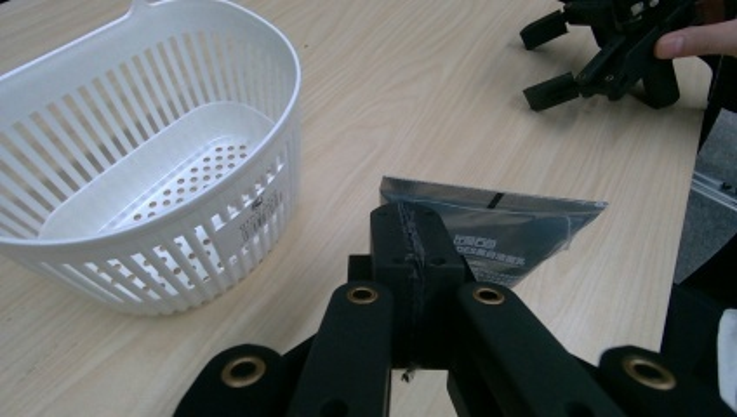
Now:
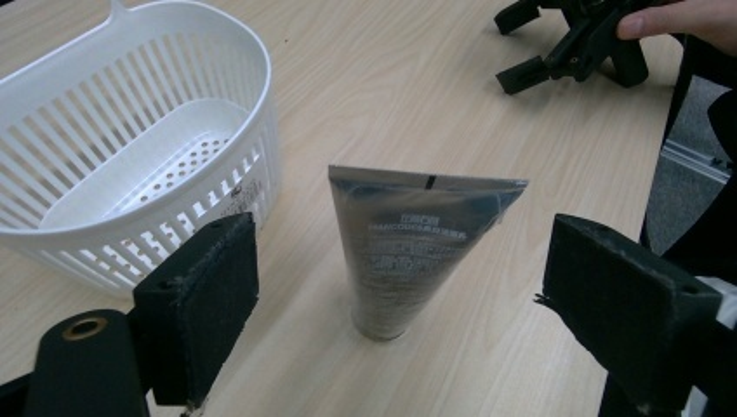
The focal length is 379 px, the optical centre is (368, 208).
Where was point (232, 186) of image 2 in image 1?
[253, 197]
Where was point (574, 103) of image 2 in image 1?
[602, 122]
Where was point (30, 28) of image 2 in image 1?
[43, 22]
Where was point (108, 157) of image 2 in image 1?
[118, 158]
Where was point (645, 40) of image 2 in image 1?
[677, 61]
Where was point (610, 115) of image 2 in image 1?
[640, 136]
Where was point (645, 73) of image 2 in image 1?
[676, 95]
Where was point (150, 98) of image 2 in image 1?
[165, 98]
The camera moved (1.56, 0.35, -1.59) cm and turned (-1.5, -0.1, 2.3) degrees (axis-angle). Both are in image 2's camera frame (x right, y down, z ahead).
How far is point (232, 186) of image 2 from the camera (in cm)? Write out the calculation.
In image 1: (253, 197)
Lens distortion: small
Without the rotation = (253, 197) rotated by (1.5, 0.1, -2.3) degrees = (253, 192)
Shift in x = 253 − 232 = 21 px
Pixels from centre = 253 − 368 = -115 px
Depth = (focal length × move right − pixels from centre × move ahead) / shift = (379 × 1.56 − (-115) × (-1.59)) / 21 = (591.24 − 182.85) / 21 = 408.39 / 21 = 19.4 cm
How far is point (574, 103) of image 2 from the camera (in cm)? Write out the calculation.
In image 1: (602, 122)
Lens distortion: small
Without the rotation = (602, 122) rotated by (1.5, 0.1, -2.3) degrees = (601, 102)
Shift in x = 601 − 574 = 27 px
Pixels from centre = 601 − 368 = 233 px
Depth = (focal length × move right − pixels from centre × move ahead) / shift = (379 × 1.56 − 233 × (-1.59)) / 27 = (591.24 − (-370.47)) / 27 = 961.71 / 27 = 35.6 cm
